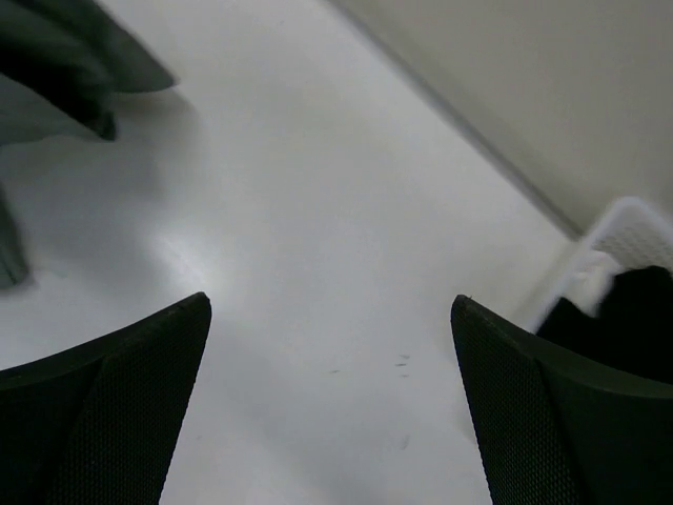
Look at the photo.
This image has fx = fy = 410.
i need the depth for the clothing near column 63, row 63
14.0 inches.
Which is the closer of the two, the basket near column 620, row 237 or pixel column 223, row 397?
Pixel column 223, row 397.
I'd like the distance from the camera to pixel column 490, row 51.
19.4 inches.
